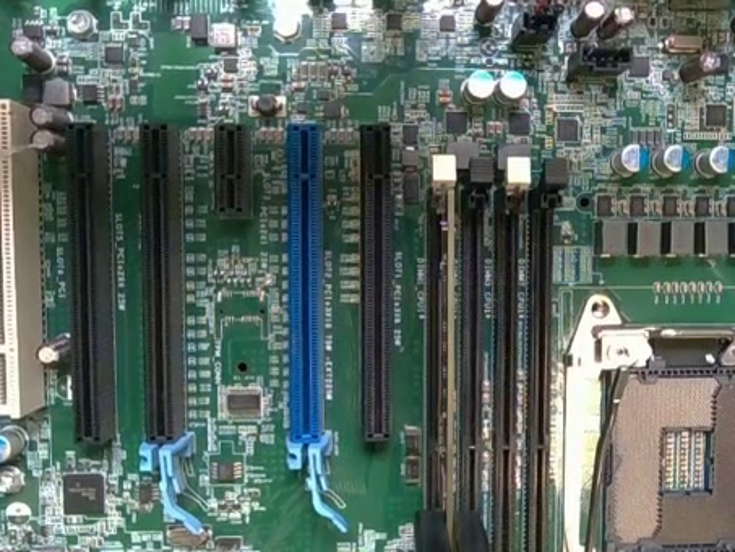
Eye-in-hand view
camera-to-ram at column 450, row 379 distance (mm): 187
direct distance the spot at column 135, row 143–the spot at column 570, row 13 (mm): 135
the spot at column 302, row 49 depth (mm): 192
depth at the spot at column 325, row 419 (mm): 194
